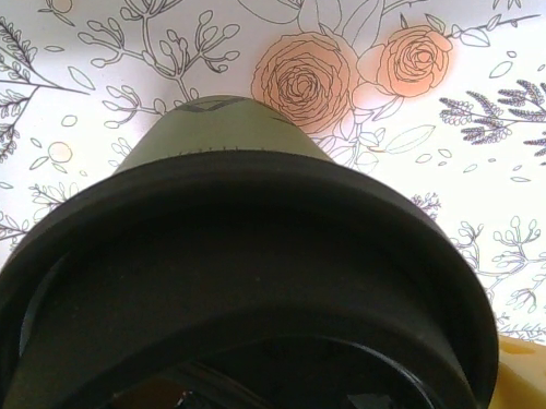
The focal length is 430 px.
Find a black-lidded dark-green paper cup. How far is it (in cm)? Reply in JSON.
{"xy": [237, 254], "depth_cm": 5.9}
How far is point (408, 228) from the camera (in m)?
0.066
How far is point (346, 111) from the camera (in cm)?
16.4
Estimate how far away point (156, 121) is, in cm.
16.2
